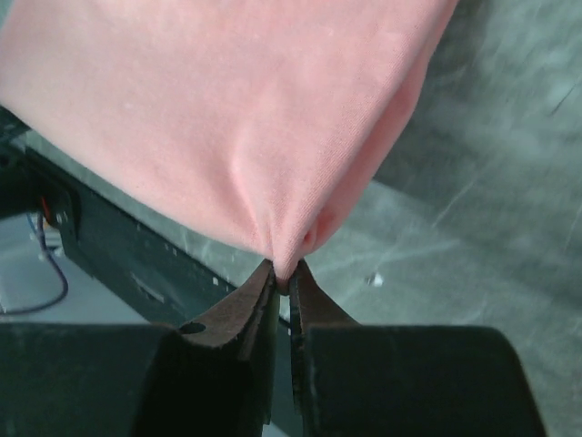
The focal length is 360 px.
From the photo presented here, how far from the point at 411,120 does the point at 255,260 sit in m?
0.152

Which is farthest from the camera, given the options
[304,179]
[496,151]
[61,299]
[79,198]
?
[61,299]

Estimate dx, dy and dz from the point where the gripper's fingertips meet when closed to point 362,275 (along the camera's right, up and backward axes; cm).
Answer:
(4.5, -1.7, -6.9)

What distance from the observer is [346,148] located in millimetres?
124

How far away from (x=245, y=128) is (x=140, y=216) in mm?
233

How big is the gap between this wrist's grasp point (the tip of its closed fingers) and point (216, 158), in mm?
52

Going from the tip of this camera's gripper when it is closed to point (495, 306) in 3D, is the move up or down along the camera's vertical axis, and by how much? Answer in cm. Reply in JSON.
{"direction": "down", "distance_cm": 2.7}

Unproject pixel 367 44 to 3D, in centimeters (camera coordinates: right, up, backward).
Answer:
(2.6, 6.4, -13.2)

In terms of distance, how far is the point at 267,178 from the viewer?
0.137 metres

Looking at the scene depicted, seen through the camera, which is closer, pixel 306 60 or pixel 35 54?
pixel 306 60

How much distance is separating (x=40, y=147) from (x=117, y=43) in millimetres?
319

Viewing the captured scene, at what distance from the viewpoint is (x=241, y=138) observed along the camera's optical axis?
15.1cm

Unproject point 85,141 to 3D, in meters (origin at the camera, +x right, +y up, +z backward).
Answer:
(-0.107, 0.038, -0.178)

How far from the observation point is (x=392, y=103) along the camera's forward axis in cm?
13.2

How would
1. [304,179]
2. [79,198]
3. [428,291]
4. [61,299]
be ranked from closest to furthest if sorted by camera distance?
1. [304,179]
2. [428,291]
3. [79,198]
4. [61,299]

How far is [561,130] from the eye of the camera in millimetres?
140

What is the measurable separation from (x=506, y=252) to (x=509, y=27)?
0.097 m

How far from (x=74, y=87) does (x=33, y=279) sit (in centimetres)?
53.9

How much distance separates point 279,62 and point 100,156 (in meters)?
0.098

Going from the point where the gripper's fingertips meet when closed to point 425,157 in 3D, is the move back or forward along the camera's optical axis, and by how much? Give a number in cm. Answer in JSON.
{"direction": "forward", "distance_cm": 2.4}

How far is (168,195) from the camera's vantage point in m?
0.154

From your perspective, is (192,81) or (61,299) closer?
(192,81)

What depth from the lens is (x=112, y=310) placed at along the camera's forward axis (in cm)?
45.4

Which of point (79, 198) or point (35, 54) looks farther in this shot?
point (79, 198)

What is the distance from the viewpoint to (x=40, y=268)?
1.810 ft

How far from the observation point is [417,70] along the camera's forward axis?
0.435 ft

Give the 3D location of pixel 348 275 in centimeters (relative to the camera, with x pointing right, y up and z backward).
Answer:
(3.2, -3.7, -22.4)
